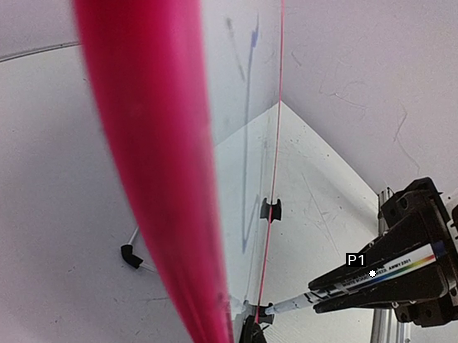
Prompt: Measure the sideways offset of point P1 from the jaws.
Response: 0.082 m right

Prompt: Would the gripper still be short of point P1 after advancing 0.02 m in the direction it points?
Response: yes

